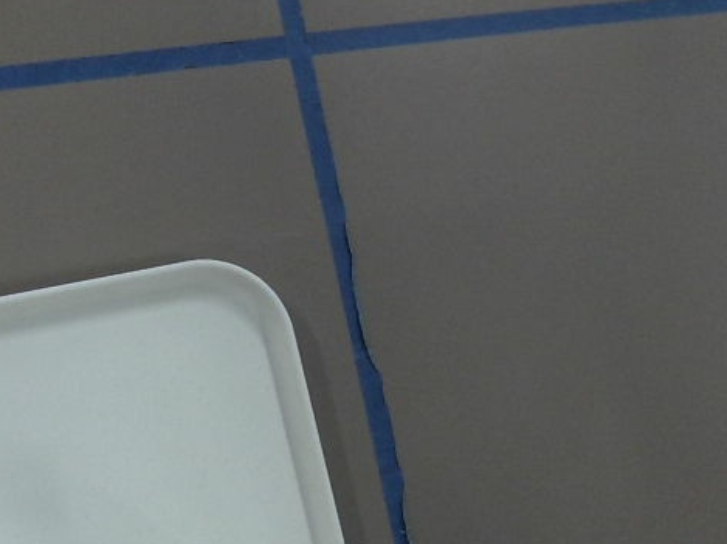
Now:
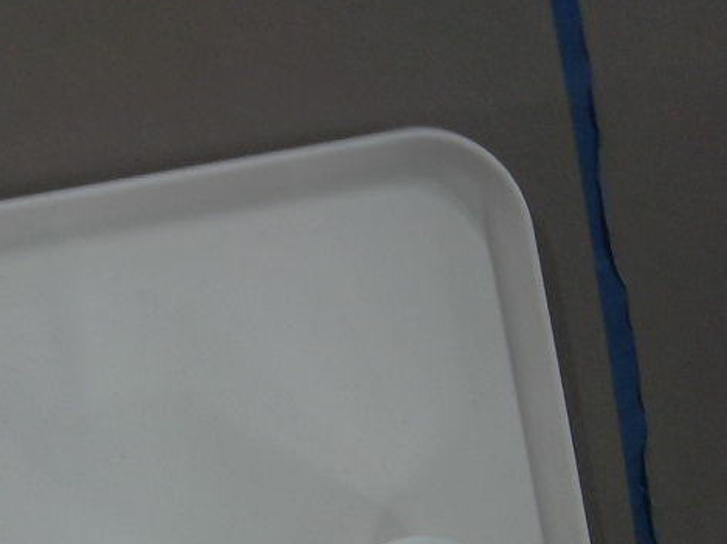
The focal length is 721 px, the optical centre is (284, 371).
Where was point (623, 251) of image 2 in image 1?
[376, 347]
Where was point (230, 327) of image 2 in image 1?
[50, 418]
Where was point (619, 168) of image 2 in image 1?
[369, 281]
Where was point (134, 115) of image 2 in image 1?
out of view
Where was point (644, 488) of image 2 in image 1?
[403, 538]
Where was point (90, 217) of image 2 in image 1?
out of view
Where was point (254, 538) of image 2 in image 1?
out of view
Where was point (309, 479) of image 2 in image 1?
[120, 543]
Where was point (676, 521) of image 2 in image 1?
out of view
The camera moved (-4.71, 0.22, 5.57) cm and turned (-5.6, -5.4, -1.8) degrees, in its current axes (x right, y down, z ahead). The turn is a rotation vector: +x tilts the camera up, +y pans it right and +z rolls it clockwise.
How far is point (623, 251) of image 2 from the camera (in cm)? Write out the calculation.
Match in image 1: (376, 347)
Lens distortion: small
Corrected for the turn = (376, 347) rotated by (5.6, 5.4, 1.8) degrees = (449, 279)
Shift in x = 449 - 623 = -174 px
Pixels from centre = 449 - 284 = 165 px
Depth = (focal length × move right - pixels from centre × move ahead) / shift = (721 × (-4.71) - 165 × 5.57) / (-174) = (-3395.91 - 919.05) / (-174) = -4314.96 / (-174) = 24.8 cm
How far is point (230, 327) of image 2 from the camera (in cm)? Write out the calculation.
Match in image 1: (50, 418)
Lens distortion: small
Corrected for the turn = (50, 418) rotated by (5.6, 5.4, 1.8) degrees = (123, 341)
Shift in x = 123 - 230 = -107 px
Pixels from centre = 123 - 284 = -161 px
Depth = (focal length × move right - pixels from centre × move ahead) / shift = (721 × (-4.71) - (-161) × 5.57) / (-107) = (-3395.91 - (-896.77)) / (-107) = -2499.14 / (-107) = 23.4 cm
